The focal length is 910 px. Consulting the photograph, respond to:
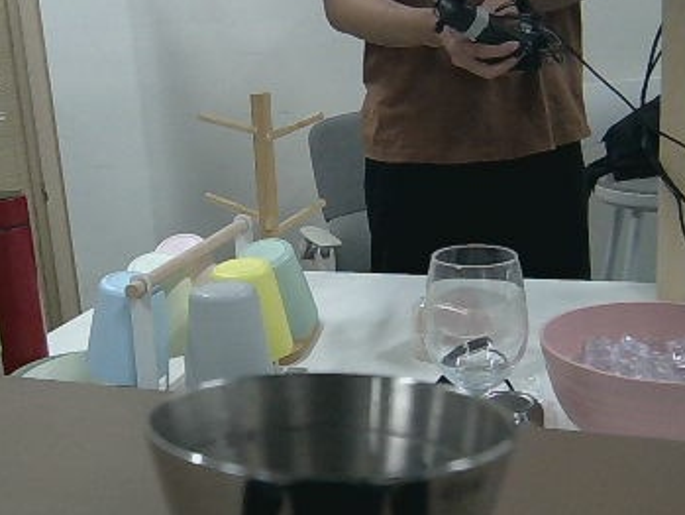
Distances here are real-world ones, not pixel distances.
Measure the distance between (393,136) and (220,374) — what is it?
93.0 centimetres

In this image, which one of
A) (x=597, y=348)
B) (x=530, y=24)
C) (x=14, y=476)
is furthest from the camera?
(x=530, y=24)

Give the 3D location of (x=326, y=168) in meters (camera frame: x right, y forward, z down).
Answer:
(-0.040, 2.281, -0.223)

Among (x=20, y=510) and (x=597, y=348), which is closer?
(x=20, y=510)

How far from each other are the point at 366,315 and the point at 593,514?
67.8cm

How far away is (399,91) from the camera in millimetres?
1571

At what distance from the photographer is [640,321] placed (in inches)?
33.81

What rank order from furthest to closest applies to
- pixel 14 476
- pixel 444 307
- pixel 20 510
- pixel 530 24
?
1. pixel 530 24
2. pixel 444 307
3. pixel 14 476
4. pixel 20 510

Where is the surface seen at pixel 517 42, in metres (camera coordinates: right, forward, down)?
(0.261, 1.409, -0.324)

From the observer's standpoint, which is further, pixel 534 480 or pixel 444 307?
pixel 444 307

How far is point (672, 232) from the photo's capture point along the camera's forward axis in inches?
44.78

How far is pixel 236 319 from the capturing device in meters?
0.736

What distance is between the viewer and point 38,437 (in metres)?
0.620

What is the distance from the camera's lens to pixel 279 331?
0.815 meters

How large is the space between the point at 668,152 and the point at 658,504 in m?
0.684

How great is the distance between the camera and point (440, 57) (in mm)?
1522

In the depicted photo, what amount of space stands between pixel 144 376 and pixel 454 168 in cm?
93.1

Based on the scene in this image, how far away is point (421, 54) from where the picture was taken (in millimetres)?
1533

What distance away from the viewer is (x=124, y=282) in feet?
2.512

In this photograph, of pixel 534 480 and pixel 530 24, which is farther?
pixel 530 24

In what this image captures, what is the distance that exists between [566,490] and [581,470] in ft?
0.088

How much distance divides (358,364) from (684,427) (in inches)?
15.48

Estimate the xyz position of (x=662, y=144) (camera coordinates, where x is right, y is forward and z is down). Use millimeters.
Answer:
(375, 1120, -133)
